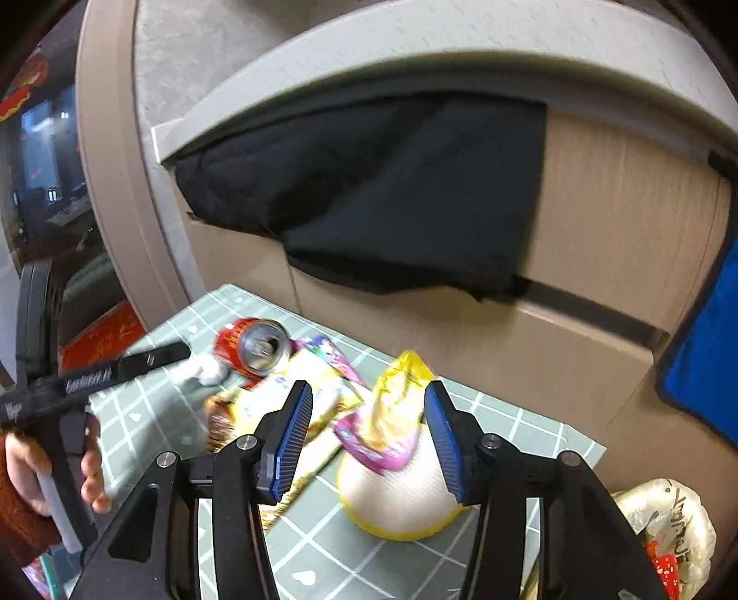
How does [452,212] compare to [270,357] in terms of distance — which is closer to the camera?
[452,212]

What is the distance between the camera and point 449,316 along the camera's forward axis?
258 millimetres

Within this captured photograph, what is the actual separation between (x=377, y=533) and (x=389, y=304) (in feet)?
0.722

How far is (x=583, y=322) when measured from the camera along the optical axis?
180 mm

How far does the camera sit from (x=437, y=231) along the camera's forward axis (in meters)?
0.187

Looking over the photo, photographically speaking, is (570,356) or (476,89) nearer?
(476,89)

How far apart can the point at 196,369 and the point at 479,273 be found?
1.038 feet

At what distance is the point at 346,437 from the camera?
0.636ft

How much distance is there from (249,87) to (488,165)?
10.43 inches

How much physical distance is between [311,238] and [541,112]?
250mm

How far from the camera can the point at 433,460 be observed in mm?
204

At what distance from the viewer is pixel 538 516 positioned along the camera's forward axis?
0.153m

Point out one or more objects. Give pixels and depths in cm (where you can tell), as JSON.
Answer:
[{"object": "white wad", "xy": [208, 369], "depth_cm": 29.2}, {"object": "cardboard wall", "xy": [614, 208]}, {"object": "bulging plastic bag", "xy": [669, 526]}, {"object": "red can", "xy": [252, 344], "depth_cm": 25.0}, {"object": "pink wrapper", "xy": [374, 443], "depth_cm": 19.9}, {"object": "paper cup", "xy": [397, 499], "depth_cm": 18.0}]

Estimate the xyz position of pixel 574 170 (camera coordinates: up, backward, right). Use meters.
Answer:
(0.091, -0.129, 0.133)

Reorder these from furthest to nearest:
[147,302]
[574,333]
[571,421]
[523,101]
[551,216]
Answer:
1. [147,302]
2. [571,421]
3. [574,333]
4. [551,216]
5. [523,101]

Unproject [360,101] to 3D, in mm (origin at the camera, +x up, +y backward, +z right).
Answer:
(179, -192, -6)

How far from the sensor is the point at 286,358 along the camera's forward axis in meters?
0.259

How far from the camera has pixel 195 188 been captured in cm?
42.6
